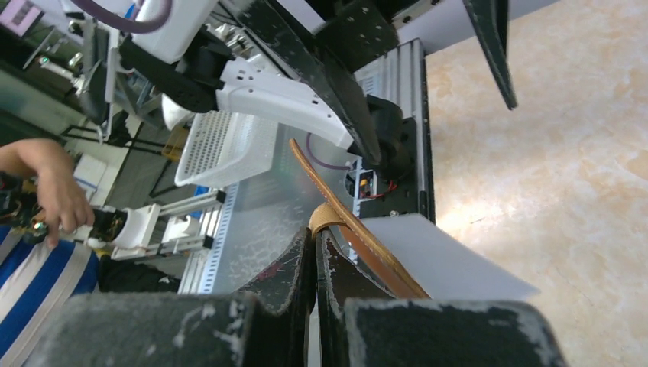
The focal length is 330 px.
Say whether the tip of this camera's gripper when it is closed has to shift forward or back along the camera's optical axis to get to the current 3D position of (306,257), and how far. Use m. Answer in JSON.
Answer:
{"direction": "back", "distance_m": 0.042}

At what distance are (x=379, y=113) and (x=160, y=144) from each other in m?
2.97

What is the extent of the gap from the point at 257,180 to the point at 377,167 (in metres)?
0.37

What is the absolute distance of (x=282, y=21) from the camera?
18.0 cm

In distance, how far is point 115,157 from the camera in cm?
398.6

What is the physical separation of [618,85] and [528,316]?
0.56 m

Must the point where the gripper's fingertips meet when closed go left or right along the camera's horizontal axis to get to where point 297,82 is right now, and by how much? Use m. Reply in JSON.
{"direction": "left", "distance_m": 0.033}

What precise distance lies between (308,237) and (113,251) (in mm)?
1009

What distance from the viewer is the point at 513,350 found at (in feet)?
0.10

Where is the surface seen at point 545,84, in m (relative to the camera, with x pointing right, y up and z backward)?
(0.329, 0.151, -0.487)

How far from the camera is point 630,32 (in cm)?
44.9

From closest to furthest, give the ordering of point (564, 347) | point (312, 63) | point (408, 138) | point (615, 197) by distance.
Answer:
point (312, 63) → point (564, 347) → point (615, 197) → point (408, 138)

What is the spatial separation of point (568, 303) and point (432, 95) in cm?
38.8

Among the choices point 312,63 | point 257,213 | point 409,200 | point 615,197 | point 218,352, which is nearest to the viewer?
point 218,352

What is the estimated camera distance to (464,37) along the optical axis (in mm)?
666

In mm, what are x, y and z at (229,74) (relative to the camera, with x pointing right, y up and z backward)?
(-125, 146, -434)

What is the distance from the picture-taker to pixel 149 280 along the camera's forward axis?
34.69 inches

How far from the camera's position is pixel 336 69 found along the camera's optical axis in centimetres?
22.0

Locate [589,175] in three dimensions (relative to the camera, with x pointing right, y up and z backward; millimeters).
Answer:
(326, 13, -401)

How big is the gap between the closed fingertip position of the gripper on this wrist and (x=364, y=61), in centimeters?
14.5

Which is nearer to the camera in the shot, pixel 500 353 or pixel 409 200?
pixel 500 353

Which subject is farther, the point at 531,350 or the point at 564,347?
the point at 564,347

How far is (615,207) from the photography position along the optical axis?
1.224 ft

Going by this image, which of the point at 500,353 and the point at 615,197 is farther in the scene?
the point at 615,197

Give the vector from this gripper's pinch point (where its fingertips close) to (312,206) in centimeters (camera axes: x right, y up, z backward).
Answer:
(-2.0, -1.9, -50.2)

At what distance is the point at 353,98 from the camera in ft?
0.73

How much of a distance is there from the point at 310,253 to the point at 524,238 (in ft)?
1.31
